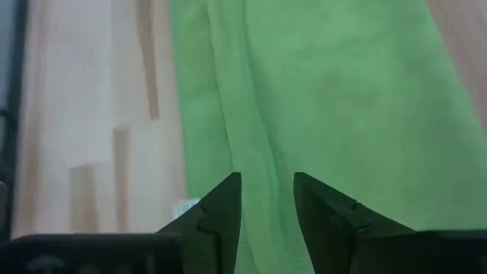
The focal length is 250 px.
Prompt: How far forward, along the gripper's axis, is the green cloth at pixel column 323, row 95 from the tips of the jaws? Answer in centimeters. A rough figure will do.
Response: 9

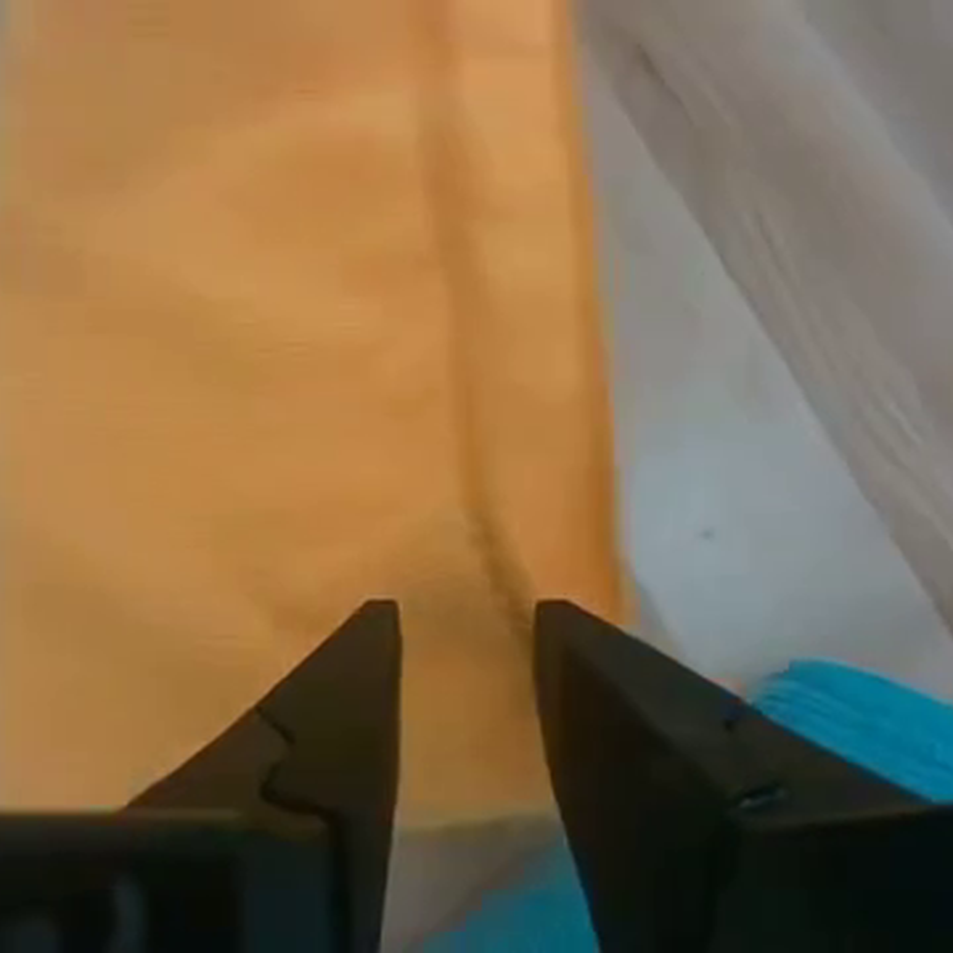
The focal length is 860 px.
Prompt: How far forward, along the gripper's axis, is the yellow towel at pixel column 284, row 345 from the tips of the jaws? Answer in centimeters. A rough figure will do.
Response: 7

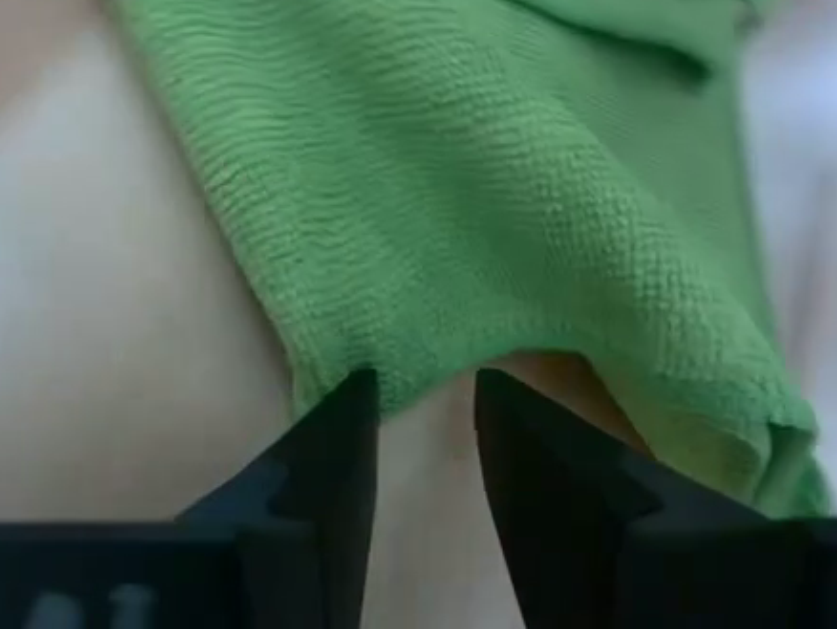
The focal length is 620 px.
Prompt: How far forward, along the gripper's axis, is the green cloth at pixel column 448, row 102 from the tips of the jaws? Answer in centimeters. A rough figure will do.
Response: 2

